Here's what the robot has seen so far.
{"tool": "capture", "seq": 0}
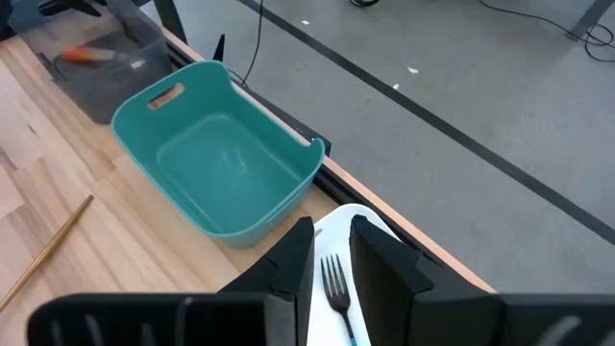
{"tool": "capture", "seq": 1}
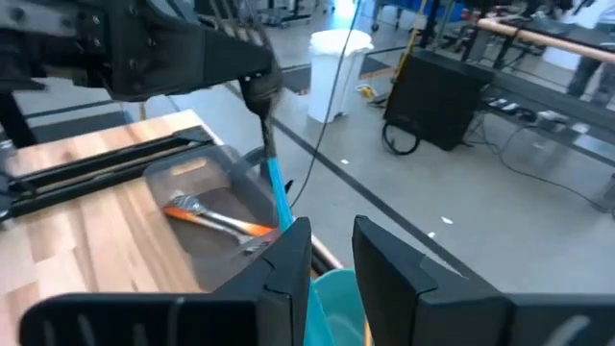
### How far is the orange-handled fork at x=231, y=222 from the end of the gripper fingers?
From the fingertips, the distance to the orange-handled fork at x=231, y=222 comes to 38.2 cm.

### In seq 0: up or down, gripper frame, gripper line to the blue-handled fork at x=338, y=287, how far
In the gripper's frame, the blue-handled fork at x=338, y=287 sits relative to its pointing line, up or down, at 15.9 cm down.

